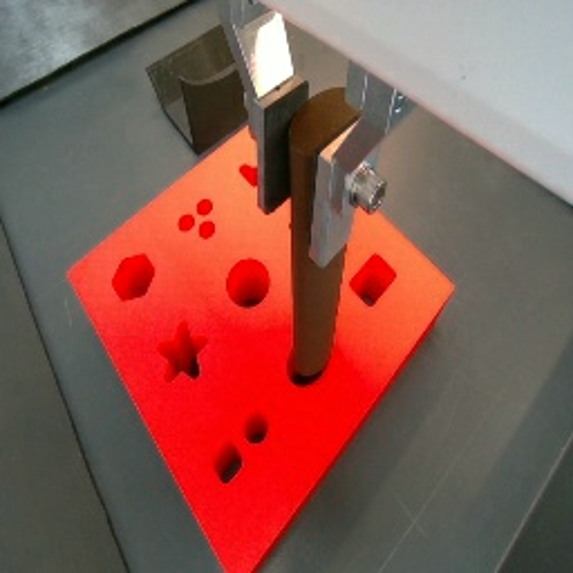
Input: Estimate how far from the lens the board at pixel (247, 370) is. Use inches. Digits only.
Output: 10.1
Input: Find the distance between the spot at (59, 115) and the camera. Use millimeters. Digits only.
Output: 452
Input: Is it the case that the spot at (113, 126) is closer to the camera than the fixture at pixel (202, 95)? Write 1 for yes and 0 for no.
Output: 0
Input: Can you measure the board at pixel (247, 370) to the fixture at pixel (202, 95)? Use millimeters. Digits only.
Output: 243
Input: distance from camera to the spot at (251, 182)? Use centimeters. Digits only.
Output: 34.9
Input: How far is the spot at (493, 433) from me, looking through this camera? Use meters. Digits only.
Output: 0.284
